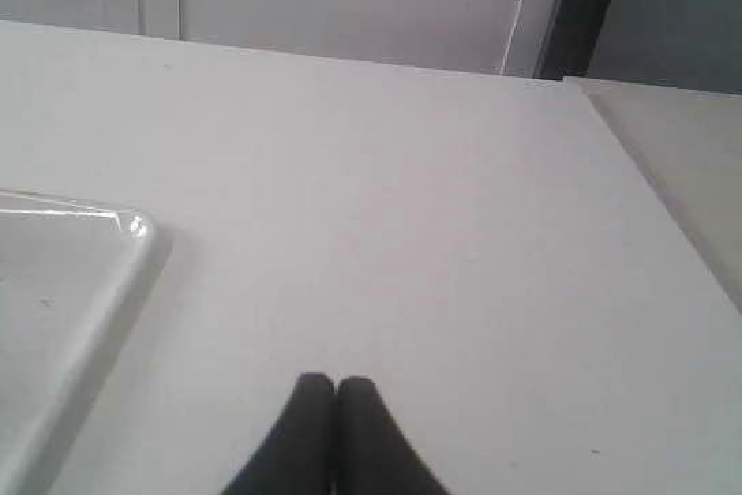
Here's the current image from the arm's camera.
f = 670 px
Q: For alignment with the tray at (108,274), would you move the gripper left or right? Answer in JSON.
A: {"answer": "left"}
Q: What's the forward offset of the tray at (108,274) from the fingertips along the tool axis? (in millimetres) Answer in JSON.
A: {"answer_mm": 267}
